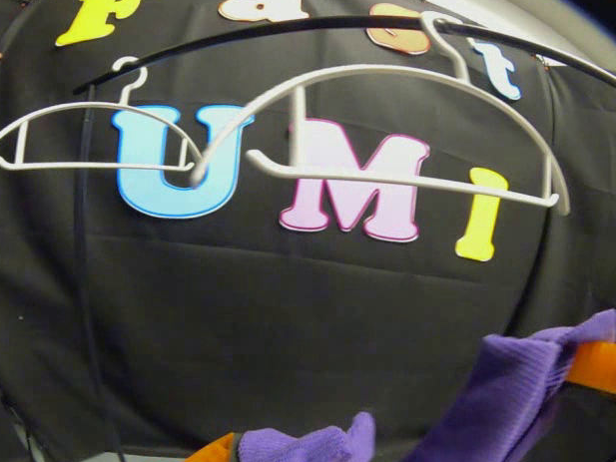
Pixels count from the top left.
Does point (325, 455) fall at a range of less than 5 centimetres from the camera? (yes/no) no
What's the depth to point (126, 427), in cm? About 73.8 centimetres.
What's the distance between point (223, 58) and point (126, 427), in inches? Roughly 51.0 inches in a straight line.
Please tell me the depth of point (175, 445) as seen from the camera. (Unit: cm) It's roughly 79.6 centimetres from the lens.
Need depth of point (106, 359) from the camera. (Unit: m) Roughly 0.687 metres.
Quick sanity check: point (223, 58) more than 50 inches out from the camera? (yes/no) no
